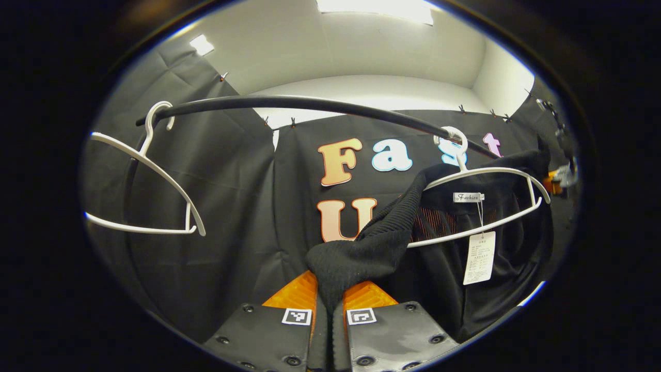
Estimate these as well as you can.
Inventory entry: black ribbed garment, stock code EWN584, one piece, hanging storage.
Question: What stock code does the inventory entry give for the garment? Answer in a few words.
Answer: EWN584

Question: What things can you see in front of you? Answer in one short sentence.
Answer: I can see a black garment, white hangers, a black rail, colourful letters, dark curtains and my gripper.

Question: Which sits in front relative to the camera, point (302, 194) or point (237, 81)?
Answer: That would be point (302, 194).

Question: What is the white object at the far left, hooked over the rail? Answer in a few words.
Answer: An empty clothes hanger

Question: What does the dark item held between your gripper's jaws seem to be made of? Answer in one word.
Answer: Fabric

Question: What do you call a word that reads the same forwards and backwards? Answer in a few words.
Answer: A palindrome

Question: Out of the black rail at (310, 103) and the black knit garment at (372, 248), which is closer in?
Answer: The black knit garment is in front.

